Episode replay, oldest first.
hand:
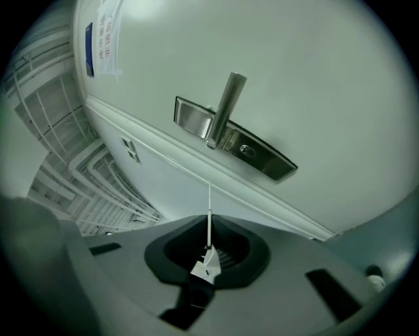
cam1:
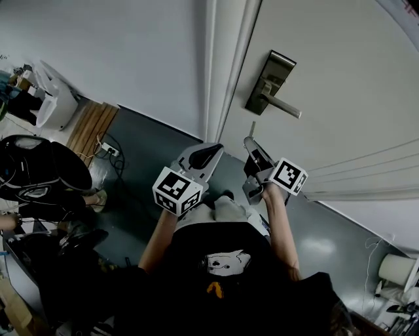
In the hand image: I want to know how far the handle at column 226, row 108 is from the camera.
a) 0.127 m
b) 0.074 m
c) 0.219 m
a)
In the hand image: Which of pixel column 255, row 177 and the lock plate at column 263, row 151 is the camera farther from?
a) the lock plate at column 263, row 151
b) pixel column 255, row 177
b)
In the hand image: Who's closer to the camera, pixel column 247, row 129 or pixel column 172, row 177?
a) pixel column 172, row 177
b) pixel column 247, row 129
b)
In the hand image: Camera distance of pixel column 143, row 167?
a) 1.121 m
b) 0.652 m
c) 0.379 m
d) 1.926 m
b)
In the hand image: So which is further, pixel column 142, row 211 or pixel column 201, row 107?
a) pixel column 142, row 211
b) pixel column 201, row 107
a)
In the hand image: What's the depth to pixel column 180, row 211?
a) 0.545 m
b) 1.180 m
b)
